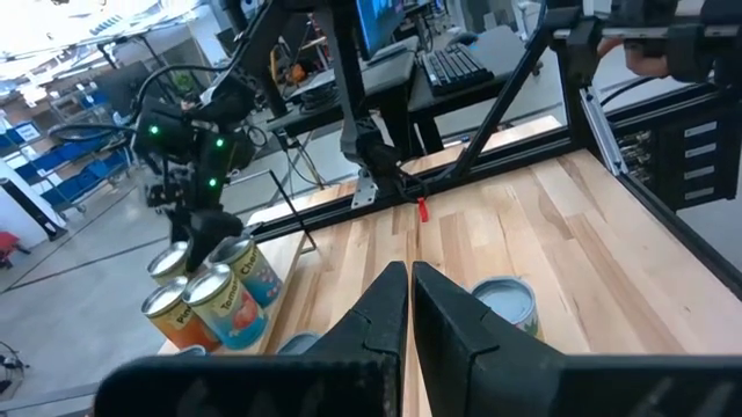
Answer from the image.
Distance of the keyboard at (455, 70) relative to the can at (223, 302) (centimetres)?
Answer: approximately 86.0 centimetres
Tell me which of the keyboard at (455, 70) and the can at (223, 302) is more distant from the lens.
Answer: the keyboard
